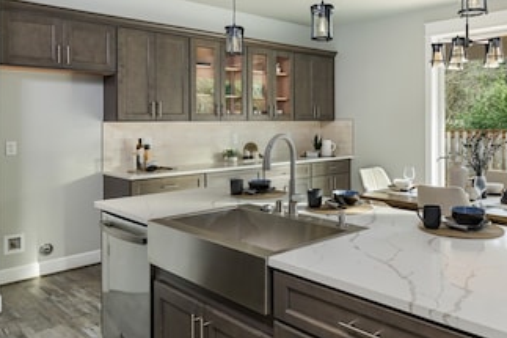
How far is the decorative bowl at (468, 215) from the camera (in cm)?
201.6
